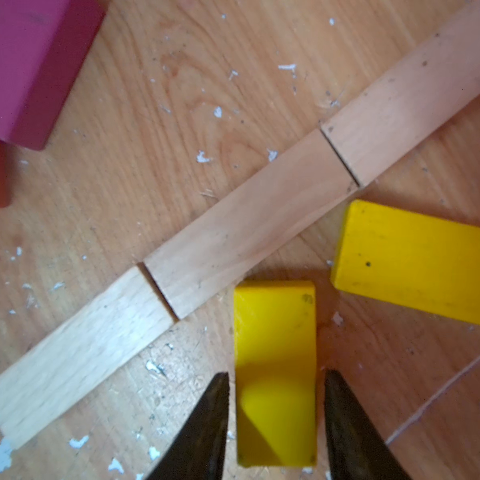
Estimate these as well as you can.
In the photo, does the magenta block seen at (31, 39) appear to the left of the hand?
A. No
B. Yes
B
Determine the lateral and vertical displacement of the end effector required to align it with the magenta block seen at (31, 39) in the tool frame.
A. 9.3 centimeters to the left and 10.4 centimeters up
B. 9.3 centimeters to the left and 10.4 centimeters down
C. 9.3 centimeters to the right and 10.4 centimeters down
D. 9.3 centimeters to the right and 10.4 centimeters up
A
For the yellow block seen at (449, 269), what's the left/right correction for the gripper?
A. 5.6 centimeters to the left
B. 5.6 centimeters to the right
B
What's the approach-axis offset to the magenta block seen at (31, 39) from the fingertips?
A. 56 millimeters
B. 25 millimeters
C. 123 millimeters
A
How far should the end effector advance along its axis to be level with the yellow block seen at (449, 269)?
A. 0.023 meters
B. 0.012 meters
B
